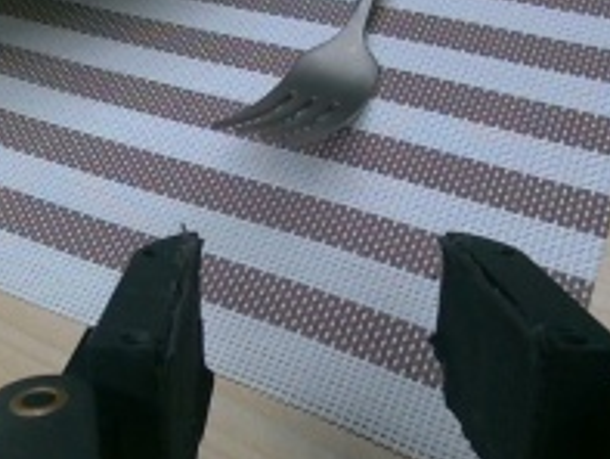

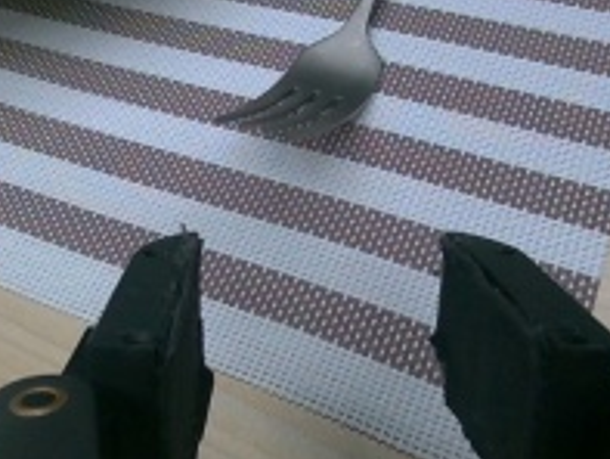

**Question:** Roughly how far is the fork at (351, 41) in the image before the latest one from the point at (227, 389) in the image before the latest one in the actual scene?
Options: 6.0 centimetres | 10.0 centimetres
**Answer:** 10.0 centimetres

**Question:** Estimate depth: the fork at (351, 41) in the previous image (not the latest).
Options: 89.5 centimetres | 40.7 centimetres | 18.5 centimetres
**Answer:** 18.5 centimetres

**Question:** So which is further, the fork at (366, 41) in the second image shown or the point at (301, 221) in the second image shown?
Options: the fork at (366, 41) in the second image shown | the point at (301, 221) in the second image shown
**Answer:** the fork at (366, 41) in the second image shown

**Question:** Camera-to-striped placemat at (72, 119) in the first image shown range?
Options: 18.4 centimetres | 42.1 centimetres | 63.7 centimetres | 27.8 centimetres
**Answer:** 18.4 centimetres

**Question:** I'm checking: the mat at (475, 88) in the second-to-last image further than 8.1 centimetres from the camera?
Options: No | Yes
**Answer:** Yes

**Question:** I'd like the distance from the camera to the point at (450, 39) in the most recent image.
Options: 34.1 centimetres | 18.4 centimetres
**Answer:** 18.4 centimetres

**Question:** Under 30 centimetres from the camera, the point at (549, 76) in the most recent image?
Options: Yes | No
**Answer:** Yes

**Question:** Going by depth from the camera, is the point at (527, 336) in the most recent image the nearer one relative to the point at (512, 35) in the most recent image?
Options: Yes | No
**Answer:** Yes

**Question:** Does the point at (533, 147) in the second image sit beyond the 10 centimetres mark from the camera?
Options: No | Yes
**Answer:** Yes

